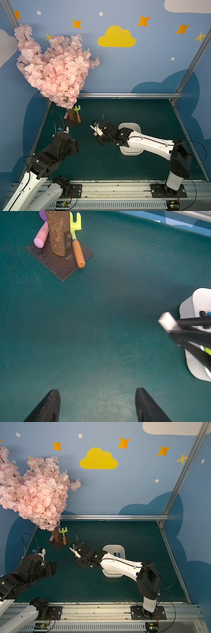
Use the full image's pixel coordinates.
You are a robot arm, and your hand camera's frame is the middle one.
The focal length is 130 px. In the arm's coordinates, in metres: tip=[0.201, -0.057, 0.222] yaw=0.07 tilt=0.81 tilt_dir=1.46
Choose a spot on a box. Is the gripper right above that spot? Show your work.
Box: at (191, 302)
Going straight down, the gripper lands at: (81, 367)
Gap right in the picture: about 0.292 m
Gap up in the picture: about 0.156 m
Picture right, in the arm's axes = (cos(yaw), sin(yaw)) = (cos(0.07), sin(0.07)) = (0.998, 0.070)
Picture up, in the arm's axes = (-sin(yaw), cos(yaw)) = (-0.070, 0.998)
Move = gap right * picture right + gap up * picture up = 0.292 * (0.998, 0.070) + 0.156 * (-0.070, 0.998) = (0.280, 0.176) m
New position = tip + move = (0.201, -0.057) + (0.280, 0.176) = (0.481, 0.119) m
Length of the move = sqrt(0.280^2 + 0.176^2) = 0.331 m
Lined up (within 0.02 m)? 0.331 >= 0.02, so no
